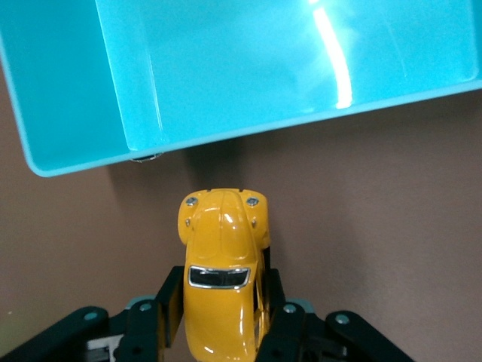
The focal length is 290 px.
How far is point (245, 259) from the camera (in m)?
0.135
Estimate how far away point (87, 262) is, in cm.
31.7
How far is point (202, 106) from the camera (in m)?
0.264
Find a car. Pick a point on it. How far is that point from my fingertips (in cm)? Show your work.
Where the fingertips would meet: pixel (225, 294), depth ≈ 16.4 cm
Car: pixel (223, 278), depth ≈ 13.3 cm
Ahead = object depth - fingertip depth = 13.3 - 16.4 = -3.1 cm
Right of the fingertips ≈ 0.1 cm
Down from the fingertips ≈ -1.9 cm
Straight-line distance = √(ahead² + right² + down²) = √((-3.1)² + 0.1² + (-1.9)²) = 3.6 cm
